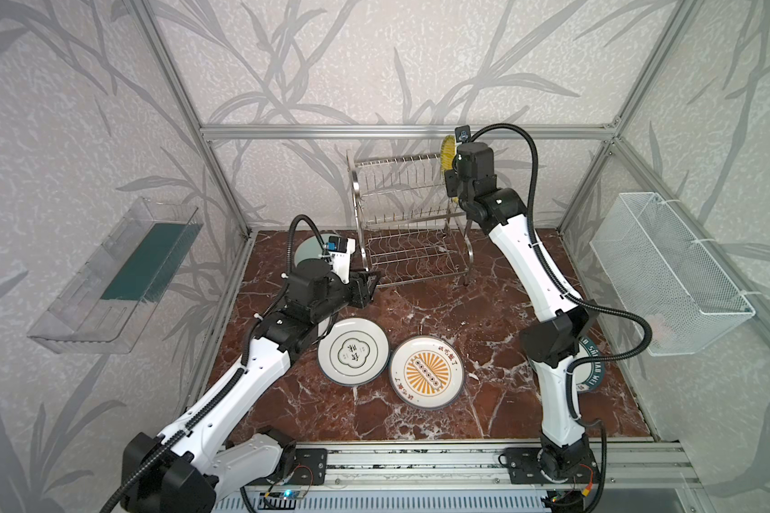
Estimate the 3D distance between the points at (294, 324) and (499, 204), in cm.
41.0
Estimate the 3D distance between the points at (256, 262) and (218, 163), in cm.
33.9
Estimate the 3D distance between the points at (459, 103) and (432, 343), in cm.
67.7
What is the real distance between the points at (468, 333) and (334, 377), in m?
0.398
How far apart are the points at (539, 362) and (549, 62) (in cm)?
74.6
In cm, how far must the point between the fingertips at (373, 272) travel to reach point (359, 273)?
8.4
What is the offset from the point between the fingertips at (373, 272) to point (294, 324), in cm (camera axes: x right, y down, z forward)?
-12.2, 7.8, -20.0
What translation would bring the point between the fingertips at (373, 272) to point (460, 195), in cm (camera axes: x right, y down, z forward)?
17.6, -15.6, -10.0
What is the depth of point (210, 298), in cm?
106.4
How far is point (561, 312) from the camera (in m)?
0.530
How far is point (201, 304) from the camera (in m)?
1.013
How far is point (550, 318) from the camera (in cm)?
52.2
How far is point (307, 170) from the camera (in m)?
1.092
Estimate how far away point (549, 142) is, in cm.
102.7
